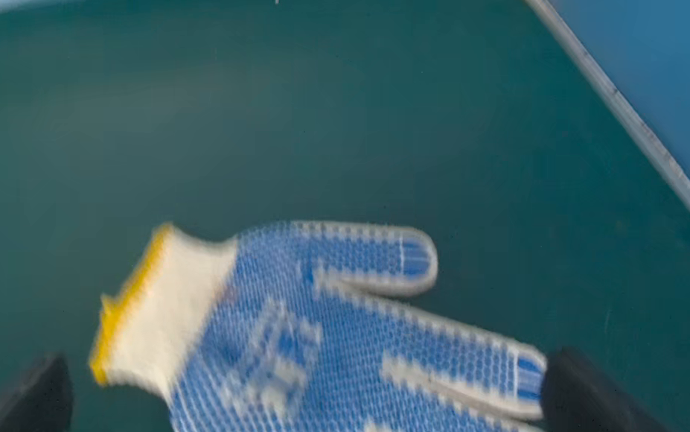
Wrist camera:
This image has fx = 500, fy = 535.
farther from camera (the dotted glove at column 276, row 414 vs the spot at pixel column 348, row 81): spot at pixel column 348, row 81
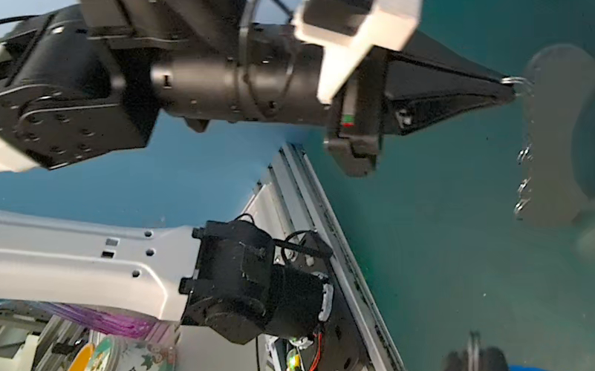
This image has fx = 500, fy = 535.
farther from camera (the spot at pixel column 212, row 362 vs the spot at pixel column 189, row 95): spot at pixel column 212, row 362
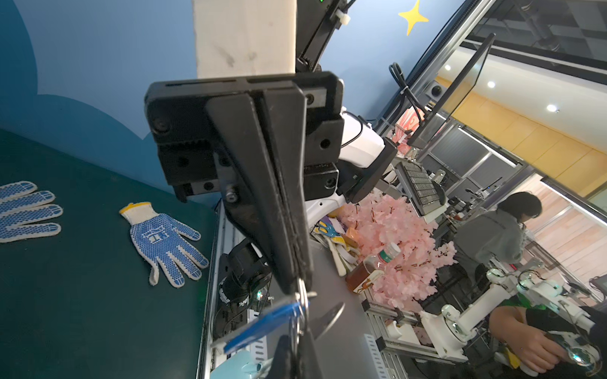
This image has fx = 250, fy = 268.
farther from camera (the spot at pixel column 250, row 116 vs the spot at pixel column 48, row 182): spot at pixel column 48, row 182
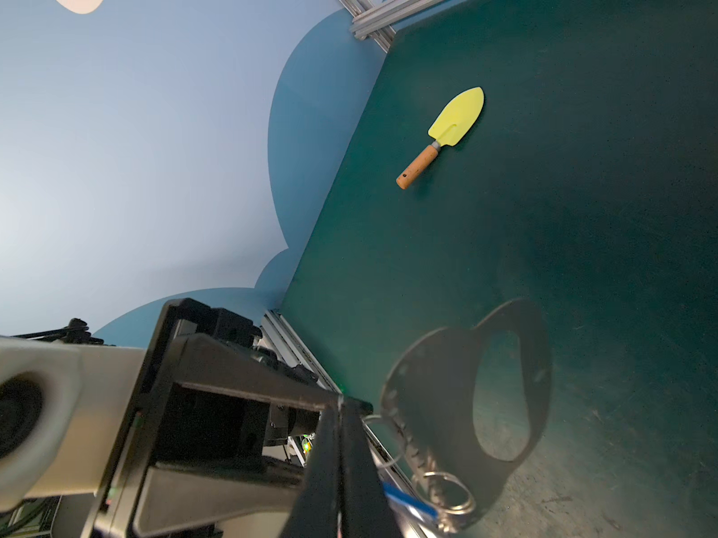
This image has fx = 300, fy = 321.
farther from camera (the spot at pixel column 242, row 139 vs the spot at pixel column 574, row 353): spot at pixel column 242, row 139
